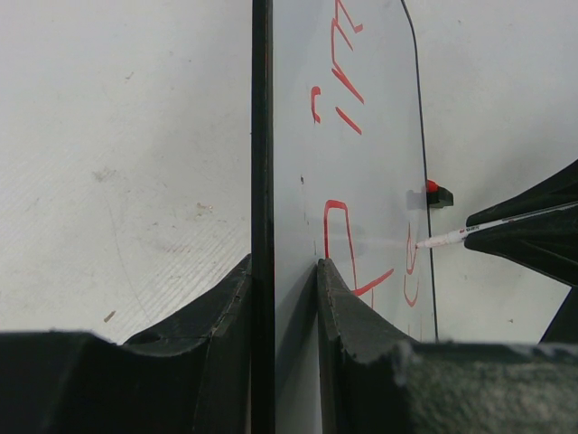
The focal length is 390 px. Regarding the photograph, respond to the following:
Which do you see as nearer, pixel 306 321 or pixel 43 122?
pixel 306 321

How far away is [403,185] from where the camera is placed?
11.79 inches

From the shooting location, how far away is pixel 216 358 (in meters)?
0.074

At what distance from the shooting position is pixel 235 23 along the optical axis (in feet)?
1.365

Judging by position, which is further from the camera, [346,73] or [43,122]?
[43,122]

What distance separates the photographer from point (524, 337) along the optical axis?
0.394 metres

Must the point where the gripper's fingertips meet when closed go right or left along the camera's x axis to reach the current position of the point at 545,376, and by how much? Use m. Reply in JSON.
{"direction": "right", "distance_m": 0.021}

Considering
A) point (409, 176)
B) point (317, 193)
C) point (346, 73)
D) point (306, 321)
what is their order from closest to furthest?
1. point (306, 321)
2. point (317, 193)
3. point (346, 73)
4. point (409, 176)

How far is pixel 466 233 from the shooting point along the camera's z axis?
0.279 m

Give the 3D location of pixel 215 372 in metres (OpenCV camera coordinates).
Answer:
(-0.014, 0.029, 0.073)

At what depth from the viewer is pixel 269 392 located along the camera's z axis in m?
0.110

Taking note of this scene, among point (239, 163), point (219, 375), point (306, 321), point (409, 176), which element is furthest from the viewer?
point (239, 163)

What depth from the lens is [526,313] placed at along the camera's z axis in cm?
39.9

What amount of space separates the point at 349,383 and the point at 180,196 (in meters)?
0.348

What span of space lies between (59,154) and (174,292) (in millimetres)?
168

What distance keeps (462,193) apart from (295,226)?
13.22 inches

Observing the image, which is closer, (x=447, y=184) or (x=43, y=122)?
(x=43, y=122)

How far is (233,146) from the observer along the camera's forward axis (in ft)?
1.279

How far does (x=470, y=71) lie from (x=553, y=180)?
252 mm

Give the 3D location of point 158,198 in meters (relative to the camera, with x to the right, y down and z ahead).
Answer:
(-0.122, -0.017, 0.371)

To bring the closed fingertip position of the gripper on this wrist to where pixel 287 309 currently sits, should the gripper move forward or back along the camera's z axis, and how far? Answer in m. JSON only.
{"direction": "back", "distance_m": 0.026}

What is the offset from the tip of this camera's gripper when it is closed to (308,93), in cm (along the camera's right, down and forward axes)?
(0.8, -6.9, 0.9)

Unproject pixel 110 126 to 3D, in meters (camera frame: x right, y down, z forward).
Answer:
(-0.170, -0.087, 0.379)

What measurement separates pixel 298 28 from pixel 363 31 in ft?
0.343

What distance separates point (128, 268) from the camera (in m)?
0.357

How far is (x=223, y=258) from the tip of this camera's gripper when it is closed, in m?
0.229

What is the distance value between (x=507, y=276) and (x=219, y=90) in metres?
0.357
